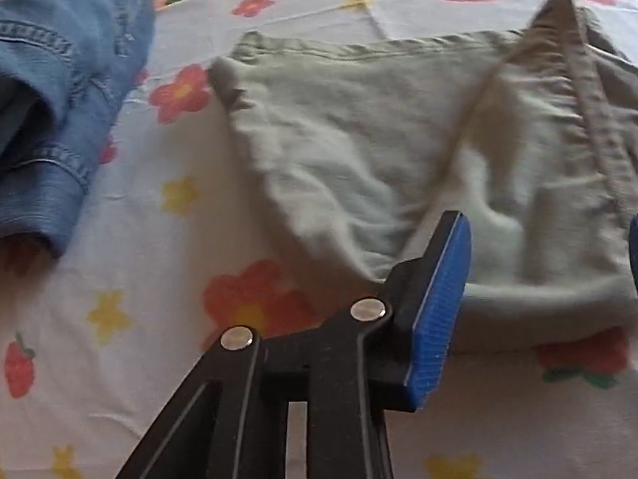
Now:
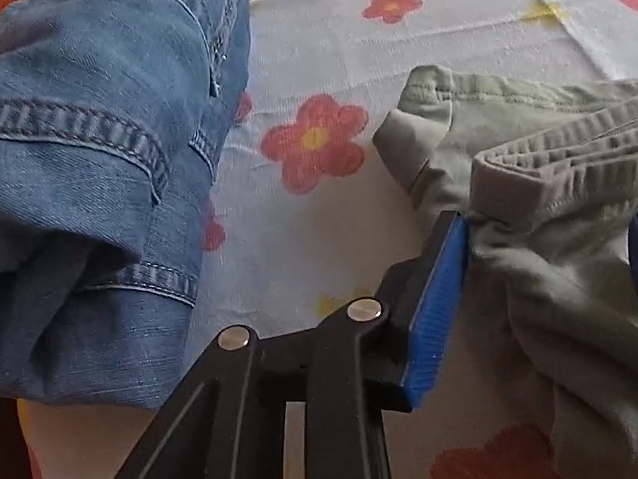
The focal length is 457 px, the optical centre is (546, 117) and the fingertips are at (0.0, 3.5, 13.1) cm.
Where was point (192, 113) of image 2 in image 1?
[101, 51]
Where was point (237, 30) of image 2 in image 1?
[141, 21]
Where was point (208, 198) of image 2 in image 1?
[109, 130]
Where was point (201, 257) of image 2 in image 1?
[98, 163]
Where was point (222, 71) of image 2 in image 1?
[127, 46]
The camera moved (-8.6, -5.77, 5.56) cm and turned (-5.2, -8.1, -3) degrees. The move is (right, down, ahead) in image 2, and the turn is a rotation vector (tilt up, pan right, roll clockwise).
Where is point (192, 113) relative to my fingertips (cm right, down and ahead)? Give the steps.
Match in image 1: (101, 51)
Lens distortion: too large to triangulate
Depth ≈ 11.7 cm
Right of the camera ≈ -11.7 cm
Down from the camera ≈ -0.1 cm
Offset = (right, down, depth) - fingertips = (-11.7, -0.1, 11.7) - (0.0, 3.5, 13.1) = (-11.7, -3.6, -1.4) cm
Between the fingers? no
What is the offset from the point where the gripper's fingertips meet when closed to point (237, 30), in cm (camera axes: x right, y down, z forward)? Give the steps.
Match in image 1: (141, 21)
Lens distortion: too large to triangulate
Depth ≈ 19.1 cm
Right of the camera ≈ -15.8 cm
Down from the camera ≈ -4.4 cm
Offset = (right, down, depth) - fingertips = (-15.8, -4.4, 19.1) - (0.0, 3.5, 13.1) = (-15.8, -7.9, 6.0) cm
Between the fingers? no
